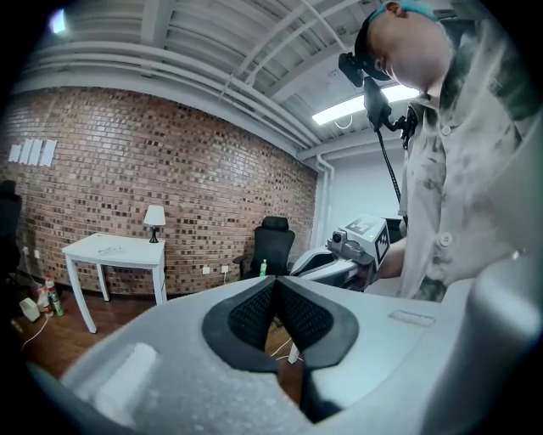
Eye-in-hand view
distance from camera to the spot at <291, 166>? Reply in plain English.
That's 7.4 feet.
distance from camera to the spot at <258, 193>? Reply in plain English.
That's 6.0 feet.
distance from camera to the spot at <278, 211>? Reply in plain English.
That's 7.0 feet.
distance from camera to the spot at <287, 256>? Reply in plain English.
That's 4.8 feet.
distance from camera to the spot at <298, 233>? Reply in plain English.
That's 8.3 feet.
distance from camera to the spot at <248, 241>? Reply in plain English.
That's 5.9 feet.
Q: distance between the spot at <278, 211> and the spot at <207, 134>? Reply in plain English.
It's about 5.0 feet.
